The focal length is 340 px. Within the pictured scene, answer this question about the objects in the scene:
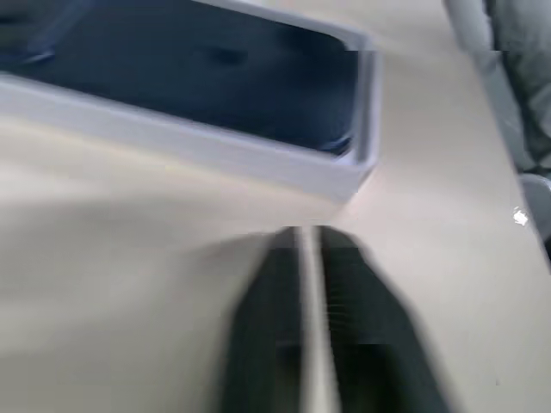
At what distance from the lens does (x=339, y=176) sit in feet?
0.393

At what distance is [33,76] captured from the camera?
118 millimetres

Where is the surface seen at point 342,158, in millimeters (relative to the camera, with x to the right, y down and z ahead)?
(23, -17, 118)

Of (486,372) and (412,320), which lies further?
(486,372)

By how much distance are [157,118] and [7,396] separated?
0.288 feet

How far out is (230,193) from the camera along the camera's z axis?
0.122 m

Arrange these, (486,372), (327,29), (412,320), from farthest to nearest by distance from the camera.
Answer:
(327,29), (486,372), (412,320)

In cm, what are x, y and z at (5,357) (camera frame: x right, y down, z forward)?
(-7.1, 3.9, 8.7)

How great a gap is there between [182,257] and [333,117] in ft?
0.263

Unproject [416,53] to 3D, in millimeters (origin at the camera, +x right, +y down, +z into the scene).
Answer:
(82, -90, 195)

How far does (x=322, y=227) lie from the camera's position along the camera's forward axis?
105 millimetres

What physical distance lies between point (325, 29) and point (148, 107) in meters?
0.102

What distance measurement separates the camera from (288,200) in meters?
0.119

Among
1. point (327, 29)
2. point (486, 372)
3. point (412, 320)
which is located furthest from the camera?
point (327, 29)

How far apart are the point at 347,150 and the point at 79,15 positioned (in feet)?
0.405

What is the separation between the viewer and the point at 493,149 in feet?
0.540

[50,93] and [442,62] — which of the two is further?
[442,62]

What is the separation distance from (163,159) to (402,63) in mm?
143

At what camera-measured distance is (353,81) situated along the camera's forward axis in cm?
15.2

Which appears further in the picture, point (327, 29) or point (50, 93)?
point (327, 29)

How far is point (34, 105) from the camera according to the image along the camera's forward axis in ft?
0.375

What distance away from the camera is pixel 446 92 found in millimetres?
181

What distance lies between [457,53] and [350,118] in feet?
0.397
